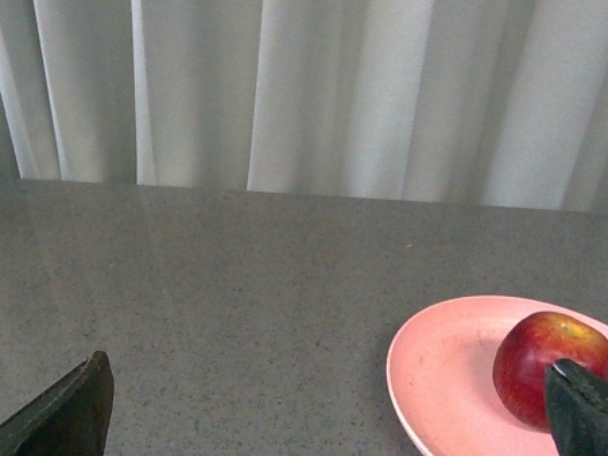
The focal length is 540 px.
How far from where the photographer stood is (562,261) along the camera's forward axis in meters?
0.61

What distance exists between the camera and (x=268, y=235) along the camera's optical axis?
63.7cm

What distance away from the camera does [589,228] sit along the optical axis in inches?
26.81

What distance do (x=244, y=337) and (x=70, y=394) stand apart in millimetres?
394

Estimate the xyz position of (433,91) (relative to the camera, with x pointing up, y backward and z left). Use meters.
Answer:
(0.163, -0.663, -0.154)

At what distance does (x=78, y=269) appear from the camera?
0.56m

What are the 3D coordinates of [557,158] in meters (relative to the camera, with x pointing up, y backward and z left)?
(0.085, -0.689, -0.313)

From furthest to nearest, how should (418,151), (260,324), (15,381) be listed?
(418,151) → (260,324) → (15,381)

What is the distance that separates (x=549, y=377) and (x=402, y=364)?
0.34 metres

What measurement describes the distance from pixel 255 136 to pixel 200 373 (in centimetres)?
35.5

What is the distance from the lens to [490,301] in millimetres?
494

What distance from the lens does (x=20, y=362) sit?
43.1 centimetres

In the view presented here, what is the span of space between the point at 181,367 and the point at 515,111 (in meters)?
0.50

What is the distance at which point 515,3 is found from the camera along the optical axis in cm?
62.7

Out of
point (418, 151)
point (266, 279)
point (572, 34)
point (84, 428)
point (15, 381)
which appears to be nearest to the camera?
point (84, 428)

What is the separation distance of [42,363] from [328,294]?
0.874 ft

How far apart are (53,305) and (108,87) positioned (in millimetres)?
323

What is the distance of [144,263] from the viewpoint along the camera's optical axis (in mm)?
573

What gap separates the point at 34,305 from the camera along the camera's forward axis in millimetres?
500

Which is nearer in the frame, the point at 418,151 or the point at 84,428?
the point at 84,428

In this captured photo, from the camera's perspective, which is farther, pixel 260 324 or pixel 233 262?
pixel 233 262

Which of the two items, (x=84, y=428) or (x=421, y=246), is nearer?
(x=84, y=428)

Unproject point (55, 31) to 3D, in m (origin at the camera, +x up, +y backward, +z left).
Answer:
(0.231, -0.629, 0.292)
